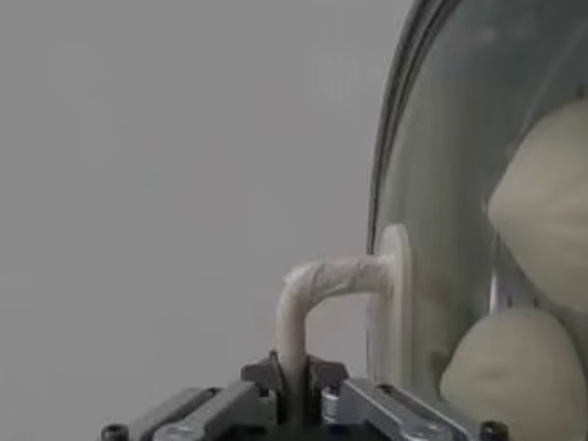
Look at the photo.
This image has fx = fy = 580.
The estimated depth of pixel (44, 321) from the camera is 486 millimeters.
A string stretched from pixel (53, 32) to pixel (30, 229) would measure 198 millimeters.
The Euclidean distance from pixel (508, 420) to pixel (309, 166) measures 347 millimeters.
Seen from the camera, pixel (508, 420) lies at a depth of 255 millimeters.
